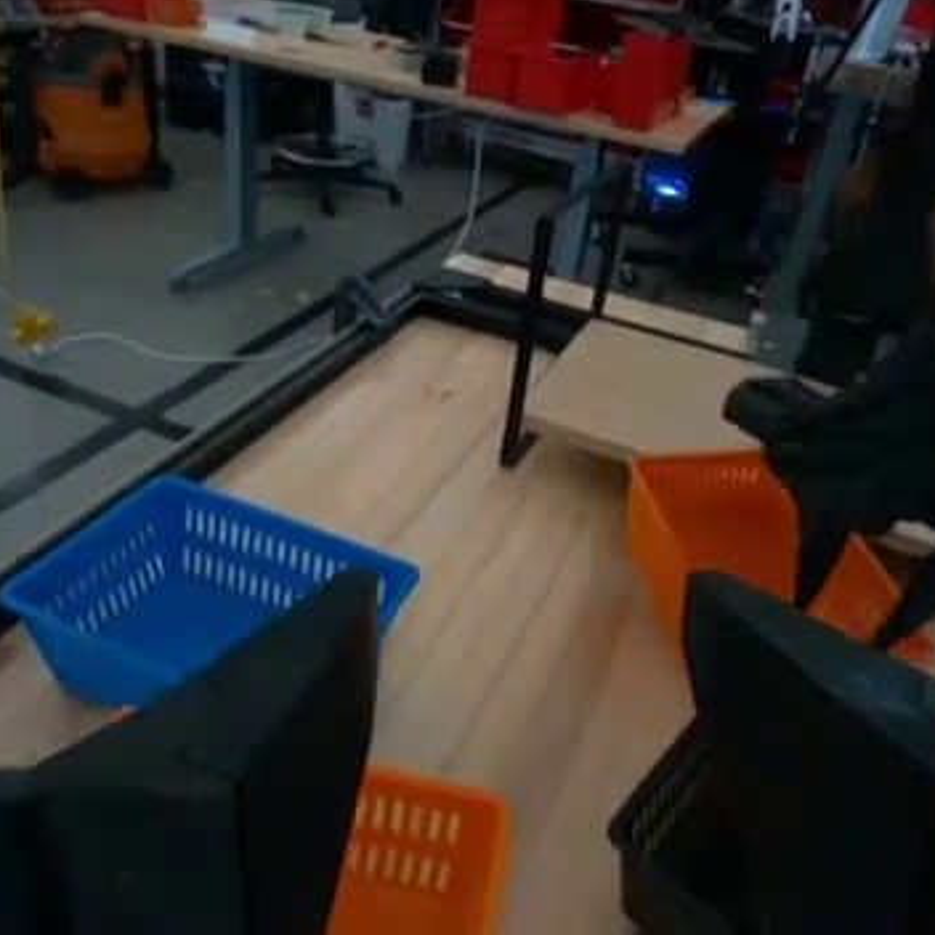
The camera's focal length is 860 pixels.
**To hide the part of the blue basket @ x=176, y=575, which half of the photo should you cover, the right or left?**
Left

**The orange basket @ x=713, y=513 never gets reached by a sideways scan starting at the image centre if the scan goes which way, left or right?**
Left

